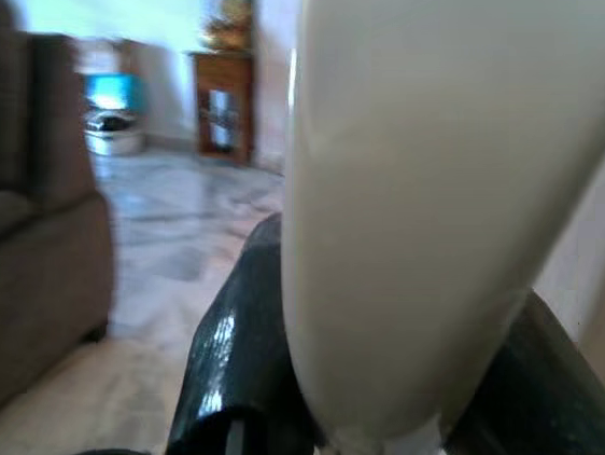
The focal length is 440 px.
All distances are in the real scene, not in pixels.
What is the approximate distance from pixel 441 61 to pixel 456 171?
0.63 inches

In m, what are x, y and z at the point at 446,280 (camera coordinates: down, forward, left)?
(0.008, 0.068, -0.022)

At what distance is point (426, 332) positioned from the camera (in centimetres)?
7.2

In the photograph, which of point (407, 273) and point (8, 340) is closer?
point (407, 273)

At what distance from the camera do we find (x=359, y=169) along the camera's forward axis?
0.059m

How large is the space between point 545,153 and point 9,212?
0.995m

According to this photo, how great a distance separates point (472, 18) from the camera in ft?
0.160

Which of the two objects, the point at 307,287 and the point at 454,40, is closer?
the point at 454,40

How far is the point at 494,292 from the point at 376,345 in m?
0.021

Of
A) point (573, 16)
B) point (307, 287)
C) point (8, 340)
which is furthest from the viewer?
point (8, 340)

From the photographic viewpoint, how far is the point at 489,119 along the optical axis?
0.053m

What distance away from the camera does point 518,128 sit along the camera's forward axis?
53mm

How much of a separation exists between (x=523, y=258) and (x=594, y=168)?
0.016m

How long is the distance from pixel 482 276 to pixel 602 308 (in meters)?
0.872

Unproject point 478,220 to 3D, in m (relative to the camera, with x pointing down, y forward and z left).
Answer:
(-0.001, 0.062, -0.025)

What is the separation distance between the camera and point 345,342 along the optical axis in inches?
2.89

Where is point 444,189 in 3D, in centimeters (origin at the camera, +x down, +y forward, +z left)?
(-0.5, 6.2, -2.0)

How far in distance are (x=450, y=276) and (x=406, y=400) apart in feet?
0.087

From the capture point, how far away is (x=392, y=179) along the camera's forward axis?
0.058m

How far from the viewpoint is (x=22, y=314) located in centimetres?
89.1

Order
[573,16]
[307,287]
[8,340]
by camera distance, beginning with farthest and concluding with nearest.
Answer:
[8,340]
[307,287]
[573,16]

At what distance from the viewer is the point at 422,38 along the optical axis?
50 mm

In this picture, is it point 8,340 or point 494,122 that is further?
point 8,340
